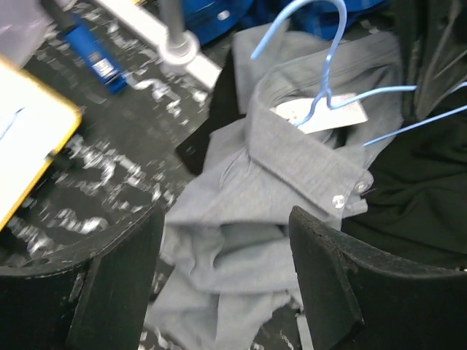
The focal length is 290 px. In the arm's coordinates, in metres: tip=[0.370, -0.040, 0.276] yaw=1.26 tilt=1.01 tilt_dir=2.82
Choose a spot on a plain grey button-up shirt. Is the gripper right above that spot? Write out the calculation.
Plain grey button-up shirt: pixel (226, 243)
Where the gripper would land: (224, 214)
Error right in the picture ~ 0.003 m
Error up in the picture ~ -0.030 m
Picture right, in the arm's axes = (cos(yaw), sin(yaw)) = (cos(1.26), sin(1.26)) = (0.306, 0.952)
Picture up, in the arm's axes = (-sin(yaw), cos(yaw)) = (-0.952, 0.306)
Move = error right * picture right + error up * picture up = 0.003 * (0.306, 0.952) + (-0.030) * (-0.952, 0.306) = (0.029, -0.006) m
New position = tip + move = (0.370, -0.040) + (0.029, -0.006) = (0.399, -0.046) m
Distance to move = sqrt(0.029**2 + (-0.006)**2) = 0.030 m
Lined up (within 0.02 m)? 0.030 >= 0.02, so no
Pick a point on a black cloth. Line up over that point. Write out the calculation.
Black cloth: pixel (414, 220)
Where the gripper would land: (224, 214)
Error right in the picture ~ 0.247 m
Error up in the picture ~ -0.006 m
Picture right, in the arm's axes = (cos(yaw), sin(yaw)) = (cos(1.26), sin(1.26)) = (0.306, 0.952)
Picture up, in the arm's axes = (-sin(yaw), cos(yaw)) = (-0.952, 0.306)
Move = error right * picture right + error up * picture up = 0.247 * (0.306, 0.952) + (-0.006) * (-0.952, 0.306) = (0.081, 0.233) m
New position = tip + move = (0.370, -0.040) + (0.081, 0.233) = (0.451, 0.193) m
Distance to move = sqrt(0.081**2 + 0.233**2) = 0.247 m
Lined up already (within 0.02 m)? 0.247 >= 0.02, so no
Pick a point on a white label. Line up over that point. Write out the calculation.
White label: pixel (294, 111)
Where the gripper would land: (224, 214)
Error right in the picture ~ 0.081 m
Error up in the picture ~ 0.121 m
Picture right, in the arm's axes = (cos(yaw), sin(yaw)) = (cos(1.26), sin(1.26)) = (0.306, 0.952)
Picture up, in the arm's axes = (-sin(yaw), cos(yaw)) = (-0.952, 0.306)
Move = error right * picture right + error up * picture up = 0.081 * (0.306, 0.952) + 0.121 * (-0.952, 0.306) = (-0.090, 0.114) m
New position = tip + move = (0.370, -0.040) + (-0.090, 0.114) = (0.280, 0.074) m
Distance to move = sqrt((-0.090)**2 + 0.114**2) = 0.145 m
Lined up already (within 0.02 m)? 0.145 >= 0.02, so no
